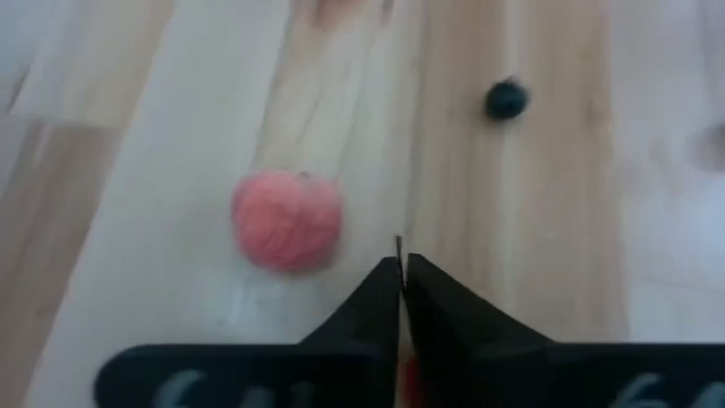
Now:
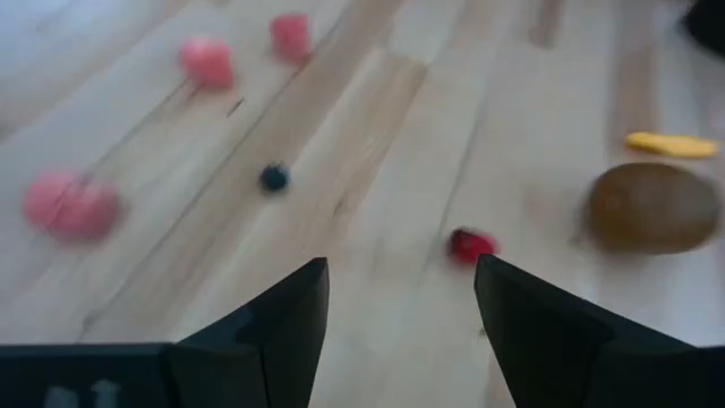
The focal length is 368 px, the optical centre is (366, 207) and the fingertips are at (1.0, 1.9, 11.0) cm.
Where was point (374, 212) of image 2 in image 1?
[634, 108]
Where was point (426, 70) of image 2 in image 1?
out of view
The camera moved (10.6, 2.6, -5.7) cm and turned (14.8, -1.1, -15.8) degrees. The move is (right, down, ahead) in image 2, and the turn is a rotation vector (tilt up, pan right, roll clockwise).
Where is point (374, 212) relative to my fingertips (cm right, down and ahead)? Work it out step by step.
Same point in image 1: (634, 108)
Lens distortion: small
Corrected for the turn = (634, 108) rotated by (-14.8, 1.1, 15.8) degrees = (646, 281)
Disparity in x = 646 - 374 = 272 px
Pixels from centre = 646 - 366 = 280 px
Depth = (focal length * move right - pixels from centre * move ahead) / disparity = (368 * 10.6 - 280 * (-5.7)) / 272 = (3900.8 - (-1596)) / 272 = 5496.8 / 272 = 20.2 cm
Right of the camera = (x - centre x) * depth / focal length = (374 - 366) * 20.2 / 368 = 0.4 cm
Down from the camera = (y - centre y) * depth / focal length = (212 - 207) * 20.2 / 368 = 0.3 cm
Offset = (right, down, depth) - fingertips = (0.4, 0.3, 20.2) - (1.0, 1.9, 11.0) = (-0.6, -1.6, 9.2) cm
Would closing now pinch that exact spot? no
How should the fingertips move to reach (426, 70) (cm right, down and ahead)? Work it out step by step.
Same point in image 1: out of view, so can't triangulate
Depth ≈ 26.9 cm
Right of the camera = (x - centre x) * depth / focal length = (426 - 366) * 26.9 / 368 = 4.4 cm
Down from the camera = (y - centre y) * depth / focal length = (70 - 207) * 26.9 / 368 = -10.0 cm
Offset = (right, down, depth) - fingertips = (4.4, -10.0, 26.9) - (1.0, 1.9, 11.0) = (3.4, -11.9, 15.9) cm
Would closing now pinch that exact spot? no
